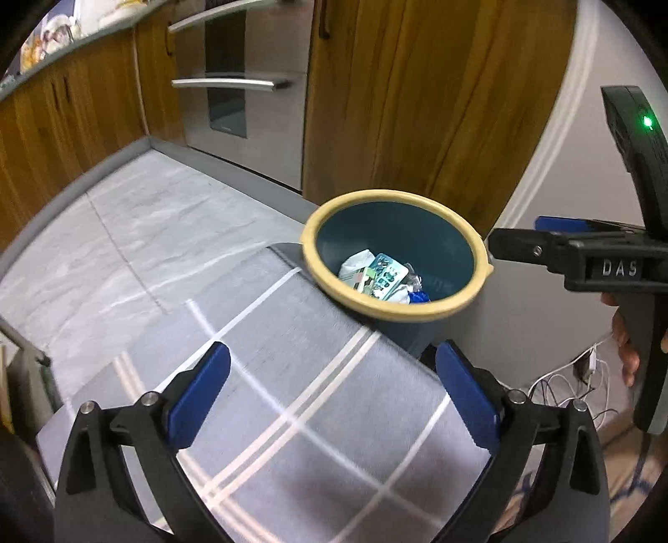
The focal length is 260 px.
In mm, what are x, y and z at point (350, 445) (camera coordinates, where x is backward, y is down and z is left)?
(-213, 169, -20)

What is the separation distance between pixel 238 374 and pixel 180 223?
25.58 inches

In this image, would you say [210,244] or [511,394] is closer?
[511,394]

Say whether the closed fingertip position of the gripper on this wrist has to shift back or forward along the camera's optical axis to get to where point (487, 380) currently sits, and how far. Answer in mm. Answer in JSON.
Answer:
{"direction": "back", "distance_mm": 55}

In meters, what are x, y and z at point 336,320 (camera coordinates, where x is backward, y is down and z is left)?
(-0.297, 0.054, -0.007)

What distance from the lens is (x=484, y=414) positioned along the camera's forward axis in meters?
0.065

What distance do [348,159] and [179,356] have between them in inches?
18.34

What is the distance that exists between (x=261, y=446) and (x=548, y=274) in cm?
43.2

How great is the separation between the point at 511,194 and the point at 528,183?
0.115m

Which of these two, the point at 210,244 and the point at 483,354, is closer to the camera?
the point at 483,354

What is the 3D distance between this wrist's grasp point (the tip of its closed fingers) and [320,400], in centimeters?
14.5

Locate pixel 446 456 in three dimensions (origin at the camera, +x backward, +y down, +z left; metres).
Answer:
(-0.203, 0.194, -0.124)

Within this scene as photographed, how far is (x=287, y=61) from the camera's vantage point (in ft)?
1.302

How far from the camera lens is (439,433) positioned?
0.722ft

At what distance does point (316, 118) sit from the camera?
1.538 feet

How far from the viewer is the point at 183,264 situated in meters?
0.608

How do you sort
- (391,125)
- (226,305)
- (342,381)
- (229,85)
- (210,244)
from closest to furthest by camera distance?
(342,381) < (226,305) < (391,125) < (229,85) < (210,244)

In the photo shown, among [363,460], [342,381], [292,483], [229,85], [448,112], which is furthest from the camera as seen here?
[229,85]

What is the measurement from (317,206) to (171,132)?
794 mm

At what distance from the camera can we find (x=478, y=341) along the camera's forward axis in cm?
45.0

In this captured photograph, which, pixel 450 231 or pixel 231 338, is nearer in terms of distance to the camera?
pixel 231 338

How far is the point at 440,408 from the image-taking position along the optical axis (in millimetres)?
238

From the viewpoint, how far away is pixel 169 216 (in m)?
0.717

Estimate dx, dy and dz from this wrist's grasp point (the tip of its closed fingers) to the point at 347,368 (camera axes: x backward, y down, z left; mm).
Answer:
(-133, 66, -18)

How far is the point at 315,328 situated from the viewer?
11.37 inches

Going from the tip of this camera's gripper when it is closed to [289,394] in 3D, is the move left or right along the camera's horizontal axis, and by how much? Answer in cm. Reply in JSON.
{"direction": "left", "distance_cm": 4.2}

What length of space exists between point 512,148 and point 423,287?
1.004 ft
